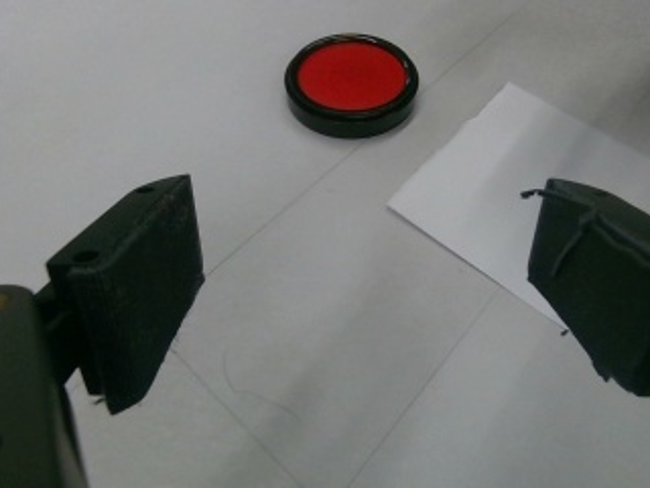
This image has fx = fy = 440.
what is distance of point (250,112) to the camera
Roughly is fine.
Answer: 23cm or so.
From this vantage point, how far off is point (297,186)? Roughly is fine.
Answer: Depth: 20cm.
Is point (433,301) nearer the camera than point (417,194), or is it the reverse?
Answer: Point (433,301) is closer.
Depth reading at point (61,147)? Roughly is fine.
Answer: 22cm, roughly.
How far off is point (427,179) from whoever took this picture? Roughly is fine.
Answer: It's 20cm away.
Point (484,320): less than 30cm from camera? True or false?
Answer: true
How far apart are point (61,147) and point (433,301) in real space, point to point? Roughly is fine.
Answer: Approximately 19cm.
